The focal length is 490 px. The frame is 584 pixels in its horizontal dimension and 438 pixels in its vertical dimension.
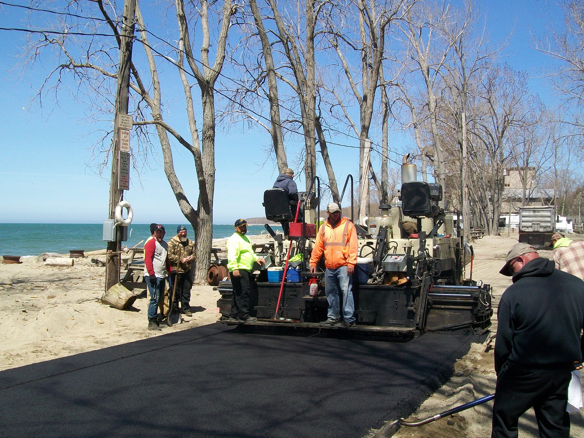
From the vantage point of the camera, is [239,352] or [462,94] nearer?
[239,352]

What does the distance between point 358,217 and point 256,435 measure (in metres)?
7.20

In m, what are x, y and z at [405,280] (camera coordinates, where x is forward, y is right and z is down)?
(6.86, 1.59, 0.86)

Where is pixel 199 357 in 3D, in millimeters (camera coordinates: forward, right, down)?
(6077, -1144, 1715)

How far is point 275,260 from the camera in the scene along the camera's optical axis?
830 centimetres

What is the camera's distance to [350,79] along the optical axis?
72.0 ft

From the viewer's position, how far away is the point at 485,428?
13.1 feet

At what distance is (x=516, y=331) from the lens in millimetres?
2910

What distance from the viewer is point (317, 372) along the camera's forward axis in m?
5.39

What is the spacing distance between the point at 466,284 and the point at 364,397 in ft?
19.3

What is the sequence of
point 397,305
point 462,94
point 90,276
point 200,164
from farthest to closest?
1. point 462,94
2. point 90,276
3. point 200,164
4. point 397,305

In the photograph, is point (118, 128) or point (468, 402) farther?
point (118, 128)

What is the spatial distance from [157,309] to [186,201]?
468cm

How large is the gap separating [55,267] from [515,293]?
58.5ft

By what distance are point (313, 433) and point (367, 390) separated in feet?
3.85

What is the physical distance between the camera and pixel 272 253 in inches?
331

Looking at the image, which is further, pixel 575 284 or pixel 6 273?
pixel 6 273

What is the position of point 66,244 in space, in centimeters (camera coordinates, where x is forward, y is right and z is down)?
(5034, -2320, 262)

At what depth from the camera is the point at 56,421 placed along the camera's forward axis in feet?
13.3

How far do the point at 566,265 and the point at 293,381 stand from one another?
13.9 ft

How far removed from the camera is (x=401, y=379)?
511 cm

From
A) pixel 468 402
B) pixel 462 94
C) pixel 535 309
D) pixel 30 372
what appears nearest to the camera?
pixel 535 309

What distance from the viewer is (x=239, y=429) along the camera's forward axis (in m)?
3.84
